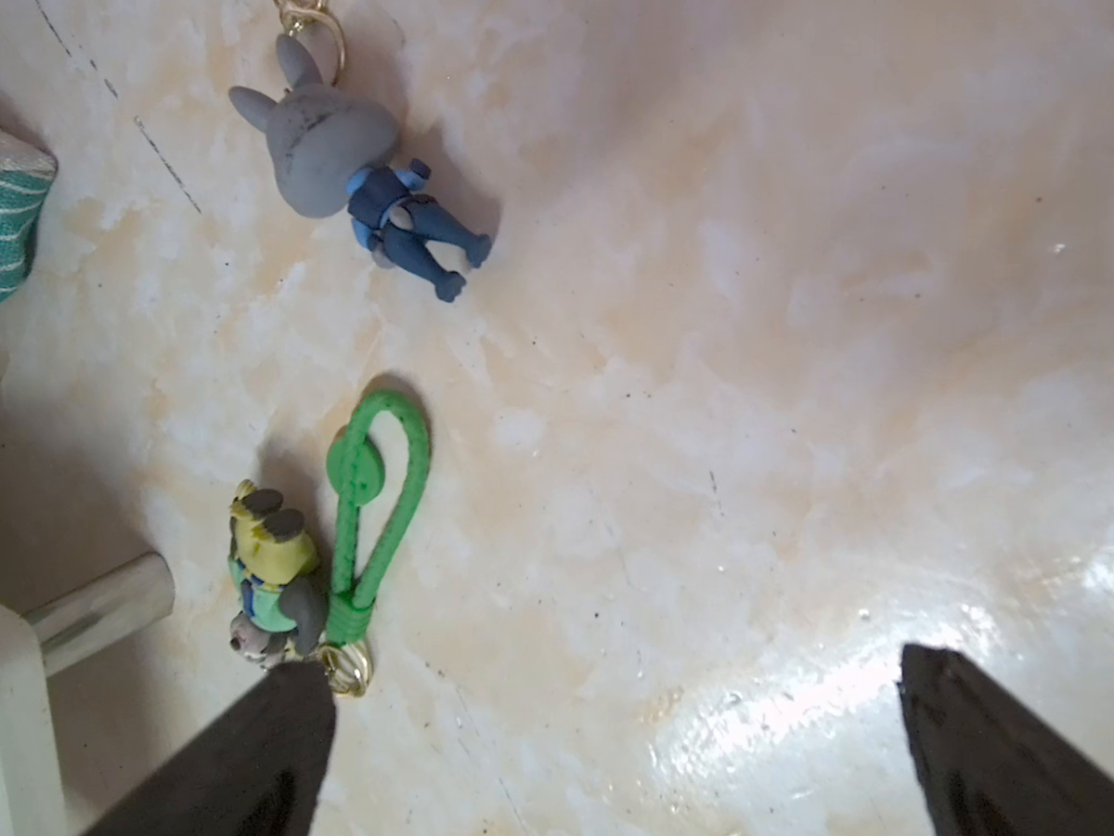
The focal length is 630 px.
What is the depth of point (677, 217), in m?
0.153
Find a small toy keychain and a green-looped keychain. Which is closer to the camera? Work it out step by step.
Small toy keychain: pixel (330, 134), depth ≈ 15.8 cm
Green-looped keychain: pixel (356, 463), depth ≈ 20.5 cm
Depths: 15.8 < 20.5
Answer: small toy keychain
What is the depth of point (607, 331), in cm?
16.6
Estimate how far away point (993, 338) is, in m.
0.131
